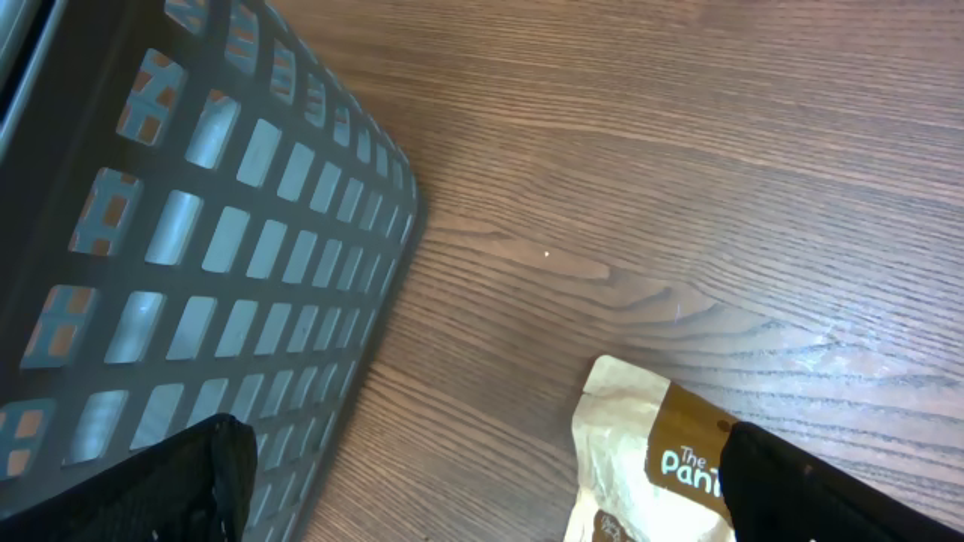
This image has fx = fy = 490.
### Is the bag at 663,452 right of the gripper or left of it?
right

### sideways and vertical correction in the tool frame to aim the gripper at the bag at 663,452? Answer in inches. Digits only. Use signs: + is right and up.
[3.7, -4.9]

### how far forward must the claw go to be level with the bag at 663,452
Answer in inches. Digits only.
4.6

